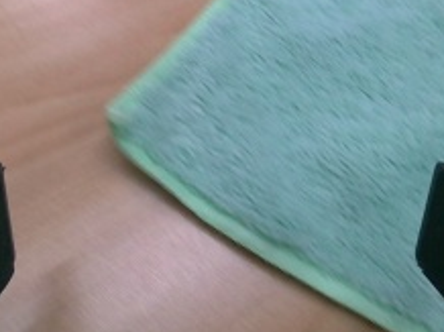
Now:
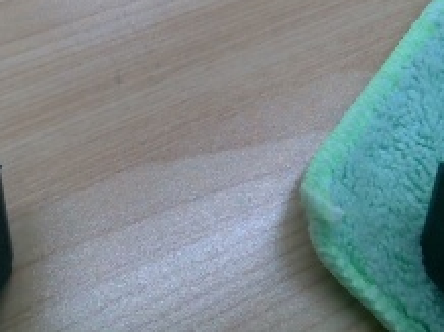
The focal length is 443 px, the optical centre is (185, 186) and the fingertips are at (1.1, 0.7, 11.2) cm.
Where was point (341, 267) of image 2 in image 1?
[137, 158]
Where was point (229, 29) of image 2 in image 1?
[92, 8]
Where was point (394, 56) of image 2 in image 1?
[197, 20]
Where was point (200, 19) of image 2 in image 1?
out of view
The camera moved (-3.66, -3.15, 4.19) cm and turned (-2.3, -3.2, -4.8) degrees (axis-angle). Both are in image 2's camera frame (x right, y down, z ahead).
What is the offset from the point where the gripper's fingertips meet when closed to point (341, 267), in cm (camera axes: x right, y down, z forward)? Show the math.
Same point in image 1: (137, 158)
Lens distortion: small
Corrected for the turn = (137, 158) rotated by (2.3, 3.2, 4.8) degrees = (165, 137)
Parallax in x = 165 − 341 = -176 px
Pixels from centre = 165 − 185 = -20 px
Depth = (focal length × move right − pixels from centre × move ahead) ÷ parallax = (443 × (-3.66) − (-20) × 4.19) ÷ (-176) = (-1621.38 − (-83.8)) ÷ (-176) = -1537.58 ÷ (-176) = 8.7 cm
Right of the camera = (x − centre x) × depth ÷ focal length = (341 − 185) × 8.7 ÷ 443 = 3.1 cm
Down from the camera = (y − centre y) × depth ÷ focal length = (267 − 186) × 8.7 ÷ 443 = 1.6 cm
From the fingertips = (right, down, depth) − fingertips = (3.1, 1.6, 8.7) − (1.1, 0.7, 11.2) = (2.0, 0.9, -2.5) cm
Would the fingertips close on that exact spot? maybe
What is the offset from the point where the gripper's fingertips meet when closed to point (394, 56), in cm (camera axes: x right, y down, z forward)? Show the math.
Same point in image 1: (197, 20)
Lens distortion: small
Corrected for the turn = (197, 20) rotated by (2.3, 3.2, 4.8) degrees = (237, 1)
Parallax in x = 237 − 394 = -157 px
Pixels from centre = 237 − 185 = 52 px
Depth = (focal length × move right − pixels from centre × move ahead) ÷ parallax = (443 × (-3.66) − 52 × 4.19) ÷ (-157) = (-1621.38 − 217.88) ÷ (-157) = -1839.26 ÷ (-157) = 11.7 cm
Right of the camera = (x − centre x) × depth ÷ focal length = (394 − 185) × 11.7 ÷ 443 = 5.5 cm
Down from the camera = (y − centre y) × depth ÷ focal length = (56 − 186) × 11.7 ÷ 443 = -3.4 cm
From the fingertips = (right, down, depth) − fingertips = (5.5, -3.4, 11.7) − (1.1, 0.7, 11.2) = (4.4, -4.1, 0.5) cm
Would the fingertips close on that exact spot? no
